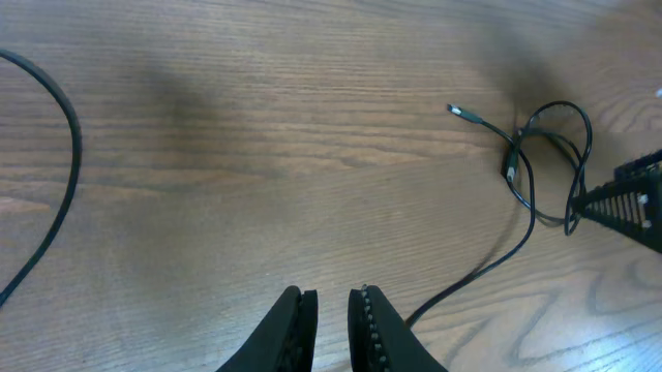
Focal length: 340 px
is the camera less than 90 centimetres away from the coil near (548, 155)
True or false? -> True.
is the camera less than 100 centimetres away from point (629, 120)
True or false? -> True.
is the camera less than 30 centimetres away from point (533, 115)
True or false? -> False.
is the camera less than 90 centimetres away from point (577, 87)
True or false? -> True.
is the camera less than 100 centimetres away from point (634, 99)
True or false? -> True.
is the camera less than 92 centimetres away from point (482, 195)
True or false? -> True.
